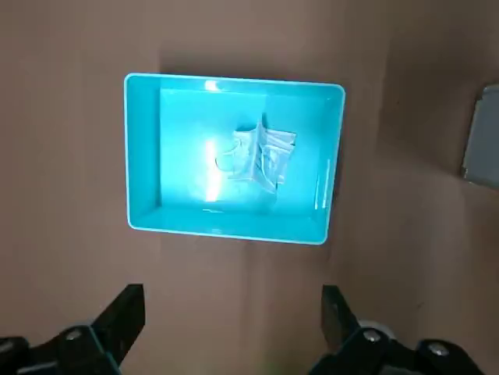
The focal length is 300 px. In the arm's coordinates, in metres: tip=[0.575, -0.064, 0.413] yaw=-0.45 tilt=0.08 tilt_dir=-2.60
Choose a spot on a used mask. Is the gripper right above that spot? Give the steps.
Used mask: at (257, 156)
Going straight down, the gripper lands at: (259, 176)
Gap right in the image ≈ -0.003 m
Gap up in the image ≈ 0.036 m
Image right, in the arm's axes = (cos(yaw), sin(yaw)) = (cos(-0.45), sin(-0.45)) = (0.900, -0.435)
Image up, in the arm's axes = (-sin(yaw), cos(yaw)) = (0.435, 0.900)
Move = gap right × image right + gap up × image up = -0.003 × (0.900, -0.435) + 0.036 × (0.435, 0.900) = (0.013, 0.034) m
Goal = tip + move = (0.575, -0.064) + (0.013, 0.034) = (0.588, -0.030) m
Distance to move = √(0.013² + 0.034²) = 0.036 m
Lined up (within 0.02 m)? 0.036 ≥ 0.02, so no
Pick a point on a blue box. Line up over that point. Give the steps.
Blue box: at (233, 233)
Going straight down, the gripper lands at: (259, 176)
Gap right in the image ≈ -0.040 m
Gap up in the image ≈ -0.081 m
Image right, in the arm's axes = (cos(yaw), sin(yaw)) = (cos(-0.45), sin(-0.45)) = (0.900, -0.435)
Image up, in the arm's axes = (-sin(yaw), cos(yaw)) = (0.435, 0.900)
Move = gap right × image right + gap up × image up = -0.040 × (0.900, -0.435) + (-0.081) × (0.435, 0.900) = (-0.071, -0.056) m
Goal = tip + move = (0.575, -0.064) + (-0.071, -0.056) = (0.504, -0.120) m
Distance to move = √((-0.071)² + (-0.056)²) = 0.090 m
Lined up already (within 0.02 m)? 0.090 ≥ 0.02, so no
